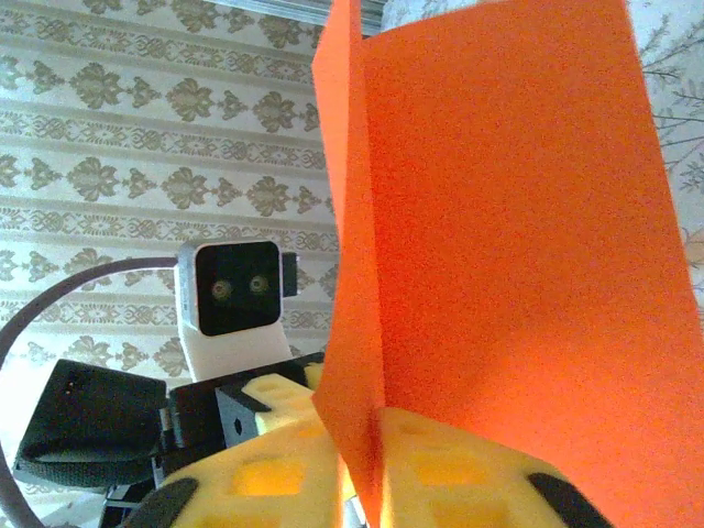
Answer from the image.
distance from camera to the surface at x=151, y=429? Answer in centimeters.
approximately 22.8 centimeters
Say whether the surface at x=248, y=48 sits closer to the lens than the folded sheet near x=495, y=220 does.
no
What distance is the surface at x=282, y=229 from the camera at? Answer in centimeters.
approximately 74.2 centimeters
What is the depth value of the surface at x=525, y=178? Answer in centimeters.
approximately 12.7 centimeters
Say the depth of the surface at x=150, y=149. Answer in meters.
approximately 0.681 meters
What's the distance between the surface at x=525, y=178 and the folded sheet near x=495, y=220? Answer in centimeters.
approximately 1.5 centimeters
